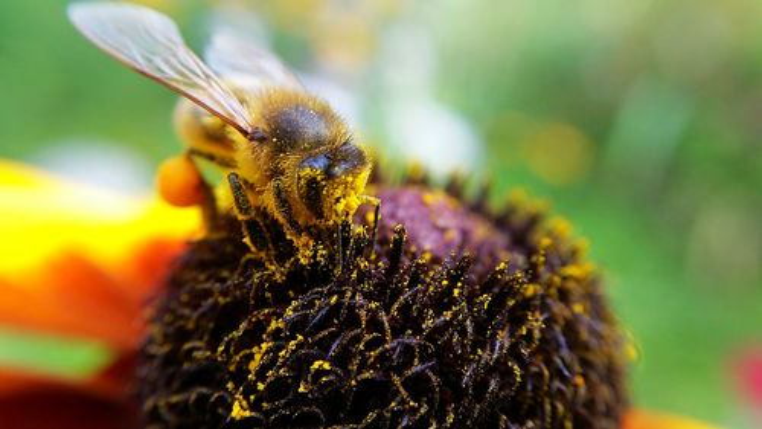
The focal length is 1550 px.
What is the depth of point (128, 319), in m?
0.09
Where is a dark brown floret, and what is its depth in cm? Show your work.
Position in the image: (389, 330)
Edge pixels: (147, 344), (608, 316)
Apparent size = sqrt((608 - 147)^2 + (344 - 316)^2) = 462 px
Real size ≈ 2.0 cm
Depth = focal length * real size / apparent size = 1550 * 2.0 / 462 = 6.7 cm
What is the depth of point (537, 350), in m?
0.07
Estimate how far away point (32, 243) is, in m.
0.09
